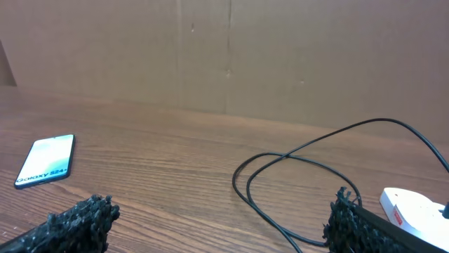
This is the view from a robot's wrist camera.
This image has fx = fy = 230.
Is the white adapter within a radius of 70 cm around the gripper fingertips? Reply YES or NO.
YES.

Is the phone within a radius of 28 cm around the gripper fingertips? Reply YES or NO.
NO.

